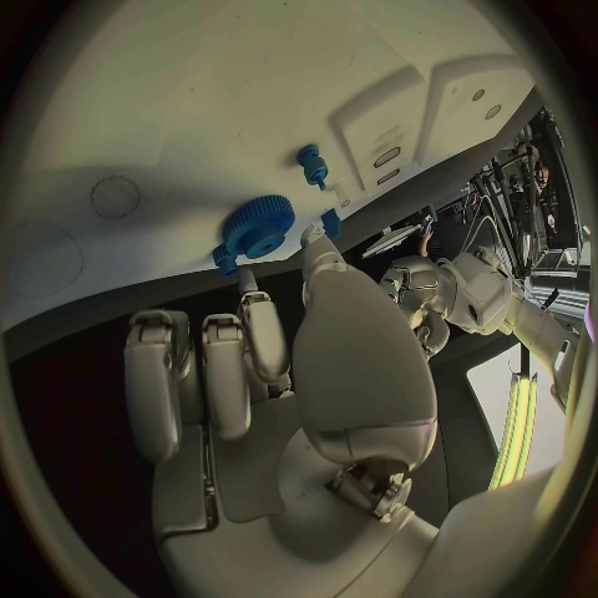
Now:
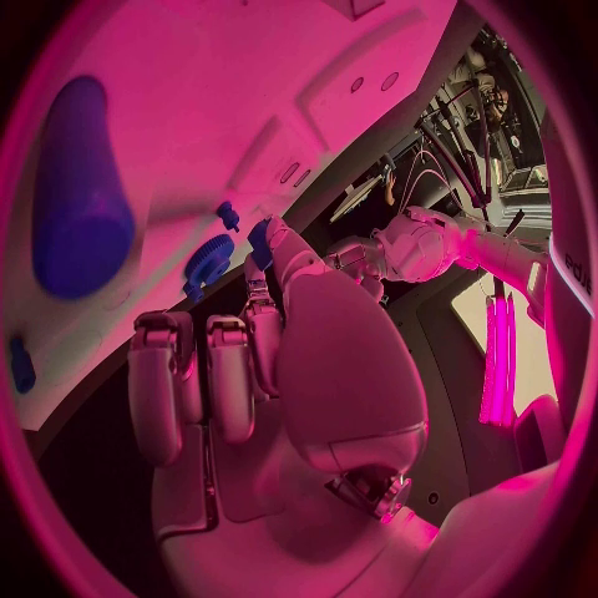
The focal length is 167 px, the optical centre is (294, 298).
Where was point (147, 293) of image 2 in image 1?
[163, 227]
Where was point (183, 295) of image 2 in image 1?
[211, 263]
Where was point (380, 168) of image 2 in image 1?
[420, 218]
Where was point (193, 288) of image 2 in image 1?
[227, 256]
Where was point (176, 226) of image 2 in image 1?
[246, 124]
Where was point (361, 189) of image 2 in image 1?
[398, 234]
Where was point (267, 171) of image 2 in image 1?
[377, 132]
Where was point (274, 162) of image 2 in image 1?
[388, 126]
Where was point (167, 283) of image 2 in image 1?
[195, 229]
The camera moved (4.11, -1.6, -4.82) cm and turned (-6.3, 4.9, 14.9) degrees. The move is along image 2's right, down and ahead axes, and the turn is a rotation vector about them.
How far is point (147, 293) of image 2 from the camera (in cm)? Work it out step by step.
Same point in image 1: (163, 227)
Lens distortion: too large to triangulate
Depth ~ 11.5 cm
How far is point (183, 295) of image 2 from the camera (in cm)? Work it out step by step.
Same point in image 1: (211, 263)
Lens distortion: too large to triangulate
Depth ~ 19.4 cm
